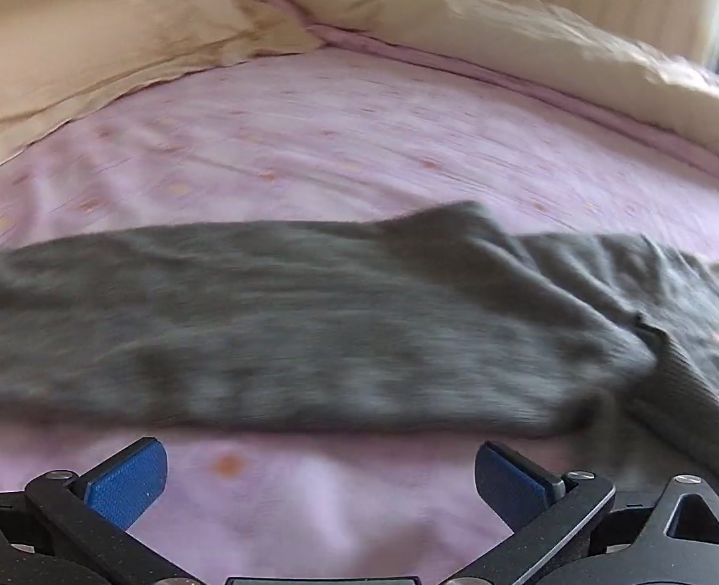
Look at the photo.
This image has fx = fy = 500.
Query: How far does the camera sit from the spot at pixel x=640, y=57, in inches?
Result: 22.9
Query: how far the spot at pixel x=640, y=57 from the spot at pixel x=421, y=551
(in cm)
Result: 73.3
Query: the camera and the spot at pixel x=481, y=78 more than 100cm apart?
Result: No
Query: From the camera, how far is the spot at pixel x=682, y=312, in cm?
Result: 25.5
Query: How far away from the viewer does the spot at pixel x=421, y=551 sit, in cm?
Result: 14.0
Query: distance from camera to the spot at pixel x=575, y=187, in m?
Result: 0.379
